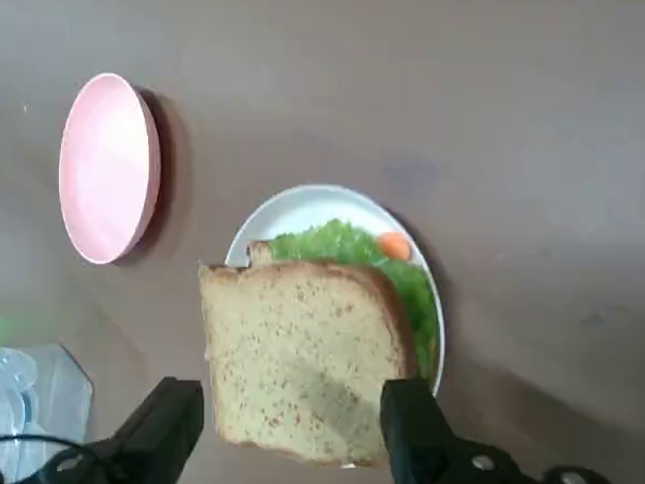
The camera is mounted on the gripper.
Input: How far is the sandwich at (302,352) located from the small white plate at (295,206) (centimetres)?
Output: About 11.2 centimetres.
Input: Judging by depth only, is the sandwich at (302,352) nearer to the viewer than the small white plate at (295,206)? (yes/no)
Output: Yes.
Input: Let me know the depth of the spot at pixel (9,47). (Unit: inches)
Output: It's about 26.8 inches away.
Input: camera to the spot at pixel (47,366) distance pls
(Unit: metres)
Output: About 0.509 metres.
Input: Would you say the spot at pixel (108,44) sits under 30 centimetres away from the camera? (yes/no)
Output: No.
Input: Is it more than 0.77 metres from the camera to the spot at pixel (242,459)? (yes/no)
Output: No.
